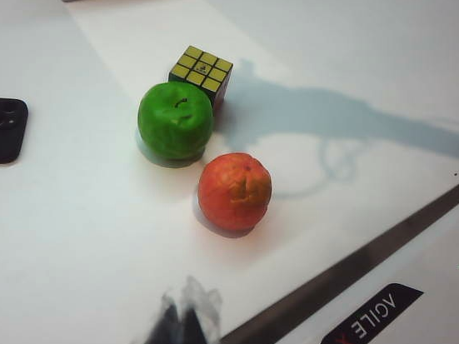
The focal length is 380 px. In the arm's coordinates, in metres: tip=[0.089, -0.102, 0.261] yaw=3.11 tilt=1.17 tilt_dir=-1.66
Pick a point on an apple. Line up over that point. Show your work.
Apple: pixel (236, 182)
Spot straight below the gripper: below the picture
Error right in the picture ≈ 0.050 m
Error up in the picture ≈ 0.170 m
Picture right, in the arm's axes = (cos(yaw), sin(yaw)) = (cos(3.11), sin(3.11)) = (-1.000, 0.032)
Picture up, in the arm's axes = (-sin(yaw), cos(yaw)) = (-0.032, -1.000)
Move = error right × picture right + error up × picture up = 0.050 × (-1.000, 0.032) + 0.170 × (-0.032, -1.000) = (-0.055, -0.168) m
New position = tip + move = (0.089, -0.102) + (-0.055, -0.168) = (0.034, -0.270) m
Length of the move = √((-0.055)² + (-0.168)²) = 0.177 m
Lined up to begin with (within 0.02 m)? 0.177 ≥ 0.02, so no
